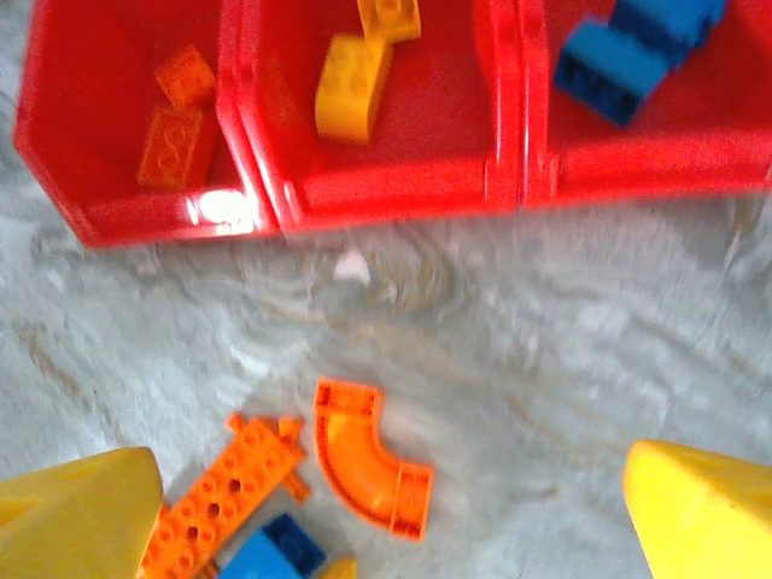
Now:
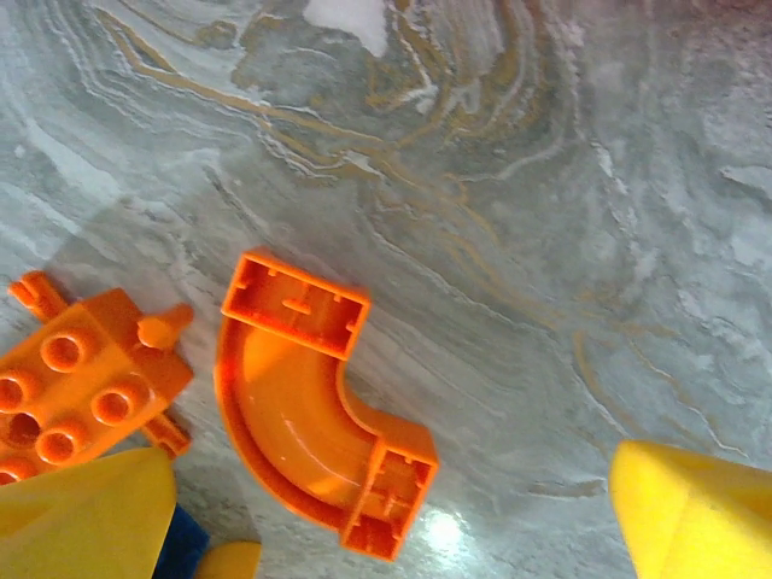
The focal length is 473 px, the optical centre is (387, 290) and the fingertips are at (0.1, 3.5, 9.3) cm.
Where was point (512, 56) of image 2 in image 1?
[428, 266]
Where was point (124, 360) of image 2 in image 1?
[274, 441]
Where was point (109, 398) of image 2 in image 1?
[268, 460]
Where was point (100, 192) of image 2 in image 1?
[259, 371]
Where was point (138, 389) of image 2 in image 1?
[281, 454]
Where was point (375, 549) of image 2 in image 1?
[410, 535]
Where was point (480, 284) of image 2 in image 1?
[442, 375]
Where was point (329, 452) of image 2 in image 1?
[376, 481]
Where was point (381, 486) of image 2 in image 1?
[405, 496]
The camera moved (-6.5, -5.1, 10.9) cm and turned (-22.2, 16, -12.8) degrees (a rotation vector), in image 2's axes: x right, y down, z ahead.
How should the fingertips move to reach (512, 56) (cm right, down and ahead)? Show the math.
Same point in image 1: (428, 266)
Lens distortion: small
With the camera's turn undone = (428, 266) rotated by (22.2, -16, 12.8) degrees = (319, 62)
Disparity in x = 319 - 512 = -193 px
Pixels from centre = 319 - 387 = -68 px
Depth = (focal length * move right - pixels from centre * move ahead) / disparity = (473 * (-6.5) - (-68) * 10.9) / (-193) = (-3074.5 - (-741.2)) / (-193) = -2333.3 / (-193) = 12.1 cm
Right of the camera = (x - centre x) * depth / focal length = (512 - 387) * 12.1 / 473 = 3.2 cm
Down from the camera = (y - centre y) * depth / focal length = (56 - 290) * 12.1 / 473 = -6.0 cm
Offset = (right, down, depth) - fingertips = (3.2, -6.0, 12.1) - (0.1, 3.5, 9.3) = (3.1, -9.5, 2.8) cm
Would the fingertips close on that exact spot? no
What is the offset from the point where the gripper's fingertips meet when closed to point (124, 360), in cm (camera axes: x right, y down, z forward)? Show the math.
Same point in image 1: (274, 441)
Lens distortion: small
With the camera's turn undone = (274, 441) rotated by (22.2, -16, 12.8) degrees = (114, 213)
Disparity in y = 213 - 360 = -147 px
Pixels from centre = 213 - 290 = -77 px
Depth = (focal length * move down - pixels from centre * move ahead) / disparity = (473 * (-5.1) - (-77) * 10.9) / (-147) = (-2412.3 - (-839.3)) / (-147) = -1573 / (-147) = 10.7 cm
Right of the camera = (x - centre x) * depth / focal length = (124 - 387) * 10.7 / 473 = -5.9 cm
Down from the camera = (y - centre y) * depth / focal length = (360 - 290) * 10.7 / 473 = 1.6 cm
Offset = (right, down, depth) - fingertips = (-5.9, 1.6, 10.7) - (0.1, 3.5, 9.3) = (-6.0, -1.9, 1.4) cm
Would the fingertips close on that exact spot? no
